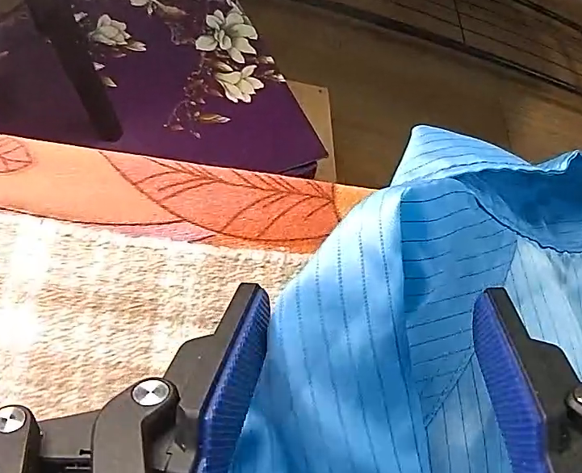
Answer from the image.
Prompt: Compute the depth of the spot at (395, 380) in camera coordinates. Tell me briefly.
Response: The spot at (395, 380) appears at a camera distance of 10.6 cm.

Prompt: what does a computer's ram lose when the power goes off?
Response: the data stored in it

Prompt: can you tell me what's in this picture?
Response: a blue pinstriped garment is bunched up in front of two gripper fingers, with a beige woven cloth, an orange leaf-patterned fabric and a purple floral surface behind it.

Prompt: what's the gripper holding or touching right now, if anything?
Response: its fingers are open around the blue striped cloth, but it doesn't look like they're gripping it.

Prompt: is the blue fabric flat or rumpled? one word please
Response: rumpled

